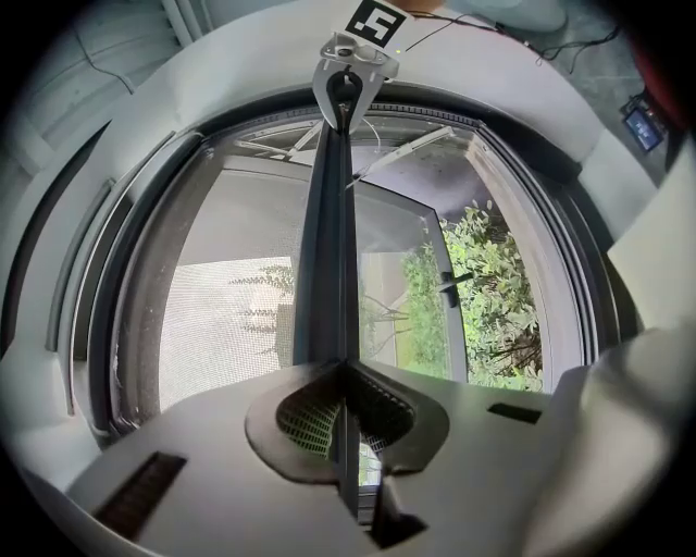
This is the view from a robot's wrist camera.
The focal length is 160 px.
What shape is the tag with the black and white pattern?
Square
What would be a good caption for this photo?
A fisheye view of a gripper at a window with green leaves outside.
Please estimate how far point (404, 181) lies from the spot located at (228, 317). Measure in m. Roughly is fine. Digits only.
0.70
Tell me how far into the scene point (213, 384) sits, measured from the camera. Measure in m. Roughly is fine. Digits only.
0.22
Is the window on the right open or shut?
The window on the right is open.
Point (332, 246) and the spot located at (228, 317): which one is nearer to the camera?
point (332, 246)
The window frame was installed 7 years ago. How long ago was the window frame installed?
The window frame was installed 7 years ago.
